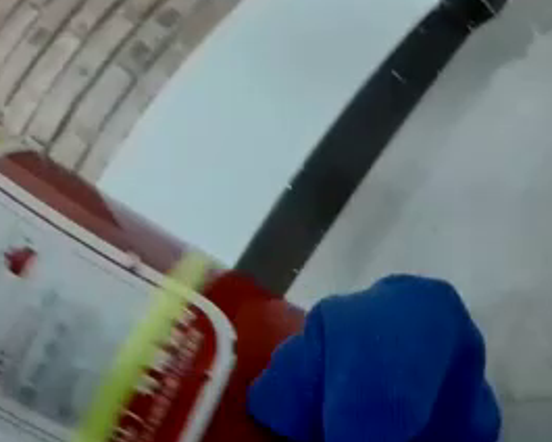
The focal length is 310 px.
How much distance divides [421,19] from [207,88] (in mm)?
380

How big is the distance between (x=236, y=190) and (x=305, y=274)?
162mm

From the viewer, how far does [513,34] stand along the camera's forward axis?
0.35 m

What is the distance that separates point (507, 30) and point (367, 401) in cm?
54.8

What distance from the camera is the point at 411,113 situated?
48.9 cm

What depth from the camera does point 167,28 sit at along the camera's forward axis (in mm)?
509

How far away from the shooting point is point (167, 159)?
0.49m

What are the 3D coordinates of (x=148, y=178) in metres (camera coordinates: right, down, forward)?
(-0.193, -0.067, 0.495)

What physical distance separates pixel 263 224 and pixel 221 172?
9.8cm

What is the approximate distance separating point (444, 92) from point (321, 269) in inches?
12.72

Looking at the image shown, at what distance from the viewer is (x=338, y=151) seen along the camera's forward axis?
49.1 cm

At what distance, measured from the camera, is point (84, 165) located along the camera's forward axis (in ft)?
1.65

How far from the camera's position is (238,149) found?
48.9 cm

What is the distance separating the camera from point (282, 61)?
1.625 feet

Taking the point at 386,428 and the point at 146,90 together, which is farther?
the point at 146,90

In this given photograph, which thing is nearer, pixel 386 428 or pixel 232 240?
pixel 386 428

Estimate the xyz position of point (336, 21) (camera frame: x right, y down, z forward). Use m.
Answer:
(0.083, -0.333, 0.496)

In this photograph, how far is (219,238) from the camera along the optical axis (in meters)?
0.48

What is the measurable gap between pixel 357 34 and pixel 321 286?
41.3cm

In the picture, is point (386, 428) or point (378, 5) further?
point (378, 5)

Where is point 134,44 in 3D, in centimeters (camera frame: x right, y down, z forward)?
(-23.8, -28.8, 50.5)
